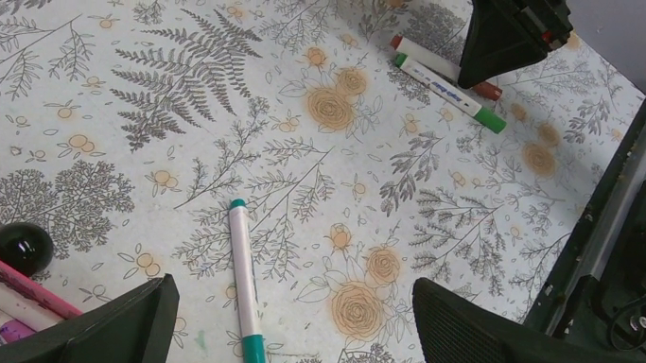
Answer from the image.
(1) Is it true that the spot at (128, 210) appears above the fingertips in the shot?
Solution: yes
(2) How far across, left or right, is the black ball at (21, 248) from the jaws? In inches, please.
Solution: left by 5.6 in
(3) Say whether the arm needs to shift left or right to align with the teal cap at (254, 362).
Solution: left
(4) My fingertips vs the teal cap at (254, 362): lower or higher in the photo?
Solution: higher
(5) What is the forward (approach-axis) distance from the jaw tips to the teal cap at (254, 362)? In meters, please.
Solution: 0.015 m
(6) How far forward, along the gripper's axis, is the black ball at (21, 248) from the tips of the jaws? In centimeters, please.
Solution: 4.6 cm
